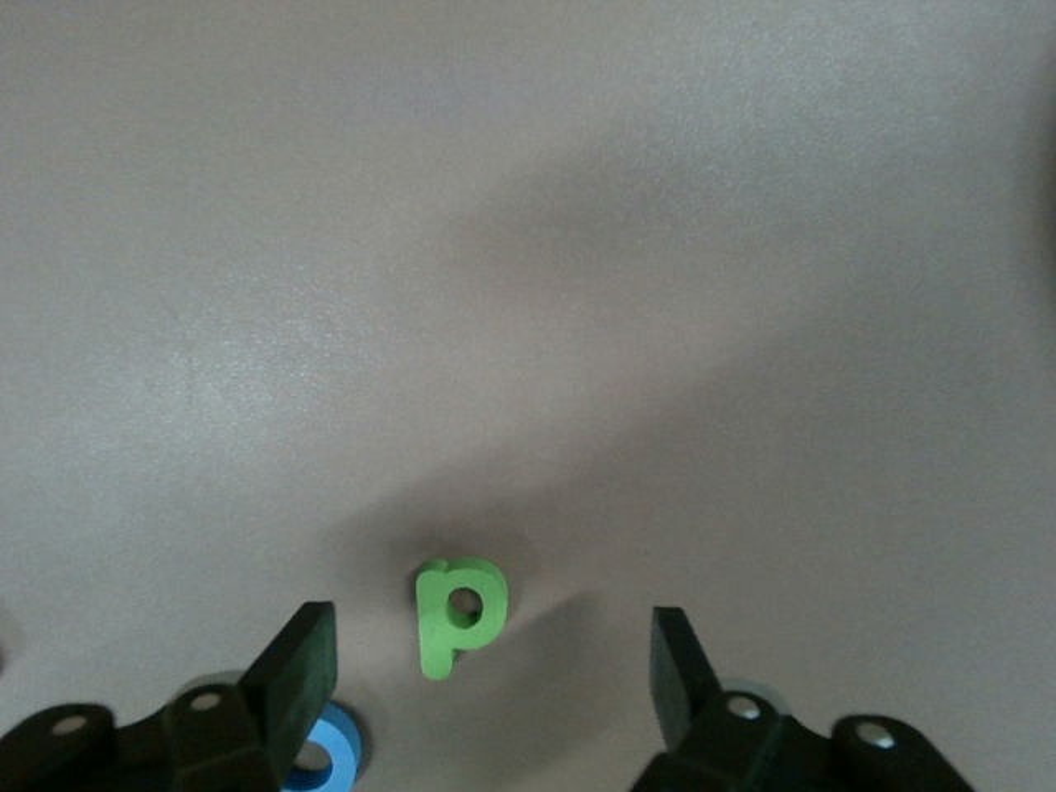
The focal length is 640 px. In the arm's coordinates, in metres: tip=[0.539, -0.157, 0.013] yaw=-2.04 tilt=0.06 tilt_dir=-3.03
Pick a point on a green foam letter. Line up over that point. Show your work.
Green foam letter: at (449, 631)
Going straight down, the gripper lands at: (494, 623)
Gap right in the picture ≈ -0.013 m
Gap up in the picture ≈ -0.002 m
Picture right, in the arm's axes = (cos(yaw), sin(yaw)) = (cos(-2.04), sin(-2.04)) = (-0.452, -0.892)
Picture up, in the arm's axes = (-sin(yaw), cos(yaw)) = (0.892, -0.452)
Move = gap right × picture right + gap up × picture up = -0.013 × (-0.452, -0.892) + (-0.002) × (0.892, -0.452) = (0.004, 0.013) m
Goal = tip + move = (0.539, -0.157) + (0.004, 0.013) = (0.543, -0.144) m
Length of the move = √(0.004² + 0.013²) = 0.014 m
Lined up to begin with (within 0.02 m)? 0.014 < 0.02, so yes
